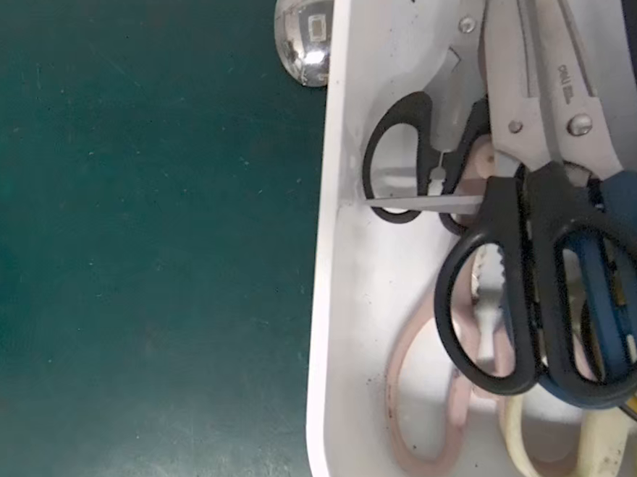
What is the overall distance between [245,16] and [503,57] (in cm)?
11.8

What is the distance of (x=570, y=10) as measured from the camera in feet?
0.747

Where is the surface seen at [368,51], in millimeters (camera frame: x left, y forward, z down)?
(-18, 212, -70)

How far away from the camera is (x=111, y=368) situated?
244 mm

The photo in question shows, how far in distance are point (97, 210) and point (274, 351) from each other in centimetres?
12.0

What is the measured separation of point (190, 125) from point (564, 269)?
0.169m

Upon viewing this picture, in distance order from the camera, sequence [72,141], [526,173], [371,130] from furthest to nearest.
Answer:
[72,141] > [371,130] > [526,173]

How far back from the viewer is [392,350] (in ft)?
0.775

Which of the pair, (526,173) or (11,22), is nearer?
(526,173)

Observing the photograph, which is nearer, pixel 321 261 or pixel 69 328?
pixel 321 261

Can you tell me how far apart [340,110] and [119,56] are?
5.87 inches

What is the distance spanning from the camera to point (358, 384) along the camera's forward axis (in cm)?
22.6

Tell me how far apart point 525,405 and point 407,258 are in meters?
0.071

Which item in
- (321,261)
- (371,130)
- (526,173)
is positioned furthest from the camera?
(371,130)

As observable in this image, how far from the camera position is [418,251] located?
0.237 meters

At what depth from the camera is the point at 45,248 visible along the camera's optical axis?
251 millimetres

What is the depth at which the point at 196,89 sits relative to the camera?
0.824 feet

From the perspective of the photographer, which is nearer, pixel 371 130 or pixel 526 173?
pixel 526 173

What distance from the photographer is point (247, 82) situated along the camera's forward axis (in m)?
0.250

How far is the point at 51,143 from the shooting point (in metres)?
0.254

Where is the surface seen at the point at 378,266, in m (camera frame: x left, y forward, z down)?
(-0.024, 0.237, 0.012)

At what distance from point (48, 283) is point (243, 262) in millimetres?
115

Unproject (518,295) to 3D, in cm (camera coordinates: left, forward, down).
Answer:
(-6.5, 19.7, 1.9)
